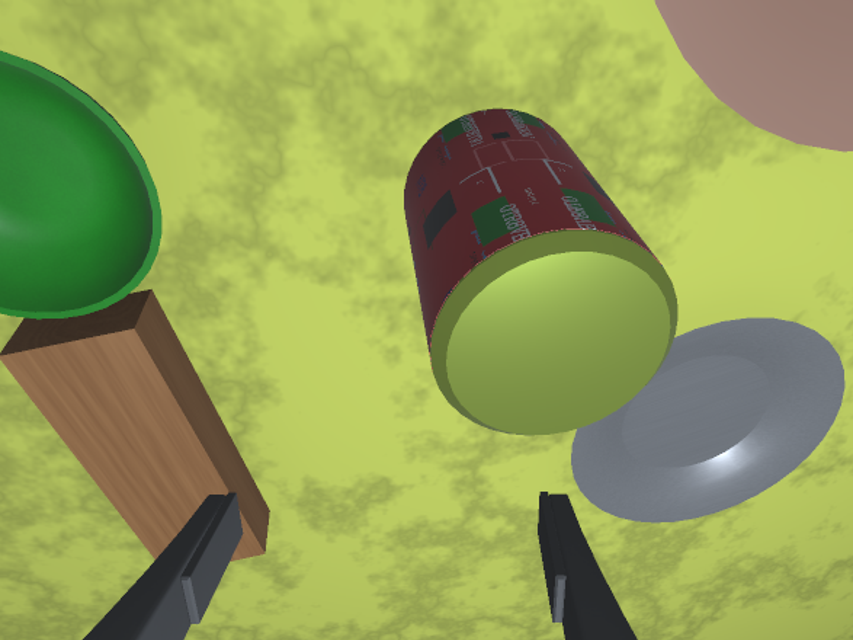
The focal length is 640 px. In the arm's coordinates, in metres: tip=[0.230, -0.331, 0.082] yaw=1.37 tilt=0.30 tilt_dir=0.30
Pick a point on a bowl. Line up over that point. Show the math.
Bowl: at (69, 200)
Where the gripper would land: (369, 236)
Error right in the picture ≈ -0.111 m
Error up in the picture ≈ 0.026 m
Picture right, in the arm's axes = (cos(yaw), sin(yaw)) = (cos(1.37), sin(1.37)) = (0.199, 0.980)
Picture up, in the arm's axes = (-sin(yaw), cos(yaw)) = (-0.980, 0.199)
Move = error right · picture right + error up · picture up = -0.111 · (0.199, 0.980) + 0.026 · (-0.980, 0.199) = (-0.048, -0.104) m
Target = tip + move = (0.230, -0.331) + (-0.048, -0.104) = (0.182, -0.435) m
Distance to move = √((-0.048)² + (-0.104)²) = 0.115 m
Lined up already (within 0.02 m)? 0.115 ≥ 0.02, so no
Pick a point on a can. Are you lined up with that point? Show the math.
Can: at (531, 278)
Where the gripper would land: (369, 236)
Error right in the picture ≈ 0.042 m
Error up in the picture ≈ 0.042 m, ignoring height (the point only appears below the landing spot because of the viewpoint)
Picture right, in the arm's axes = (cos(yaw), sin(yaw)) = (cos(1.37), sin(1.37)) = (0.199, 0.980)
Picture up, in the arm's axes = (-sin(yaw), cos(yaw)) = (-0.980, 0.199)
Move = error right · picture right + error up · picture up = 0.042 · (0.199, 0.980) + 0.042 · (-0.980, 0.199) = (-0.033, 0.050) m
Target = tip + move = (0.230, -0.331) + (-0.033, 0.050) = (0.197, -0.281) m
Distance to move = √((-0.033)² + 0.050²) = 0.060 m
Lined up (within 0.02 m)? 0.060 ≥ 0.02, so no
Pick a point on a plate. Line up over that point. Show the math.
Plate: at (712, 422)
Where the gripper would land: (369, 236)
Error right in the picture ≈ 0.188 m
Error up in the picture ≈ -0.132 m
Picture right, in the arm's axes = (cos(yaw), sin(yaw)) = (cos(1.37), sin(1.37)) = (0.199, 0.980)
Picture up, in the arm's axes = (-sin(yaw), cos(yaw)) = (-0.980, 0.199)
Move = error right · picture right + error up · picture up = 0.188 · (0.199, 0.980) + (-0.132) · (-0.980, 0.199) = (0.167, 0.158) m
Target = tip + move = (0.230, -0.331) + (0.167, 0.158) = (0.397, -0.173) m
Distance to move = √(0.167² + 0.158²) = 0.230 m
Lined up already (within 0.02 m)? 0.230 ≥ 0.02, so no
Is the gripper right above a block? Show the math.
Block: at (135, 418)
Where the gripper would land: (369, 236)
Error right in the picture ≈ -0.106 m
Error up in the picture ≈ -0.064 m
Picture right, in the arm's axes = (cos(yaw), sin(yaw)) = (cos(1.37), sin(1.37)) = (0.199, 0.980)
Picture up, in the arm's axes = (-sin(yaw), cos(yaw)) = (-0.980, 0.199)
Move = error right · picture right + error up · picture up = -0.106 · (0.199, 0.980) + (-0.064) · (-0.980, 0.199) = (0.042, -0.117) m
Target = tip + move = (0.230, -0.331) + (0.042, -0.117) = (0.272, -0.448) m
Distance to move = √(0.042² + (-0.117)²) = 0.124 m
Lined up (within 0.02 m)? 0.124 ≥ 0.02, so no
